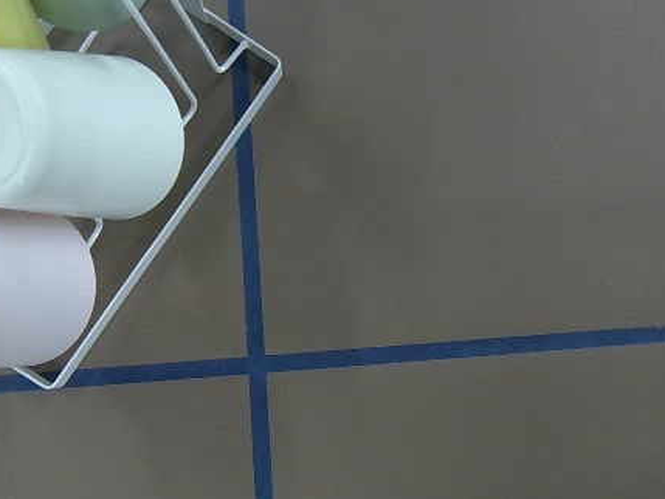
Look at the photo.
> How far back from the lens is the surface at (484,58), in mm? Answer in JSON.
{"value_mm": 439}
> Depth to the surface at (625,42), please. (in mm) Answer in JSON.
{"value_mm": 442}
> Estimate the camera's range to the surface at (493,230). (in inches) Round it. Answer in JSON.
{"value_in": 17}
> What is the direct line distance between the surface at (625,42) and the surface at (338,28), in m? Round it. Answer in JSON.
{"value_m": 0.17}
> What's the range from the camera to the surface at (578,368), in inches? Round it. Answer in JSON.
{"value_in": 16}
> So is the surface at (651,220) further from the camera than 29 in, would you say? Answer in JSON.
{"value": false}
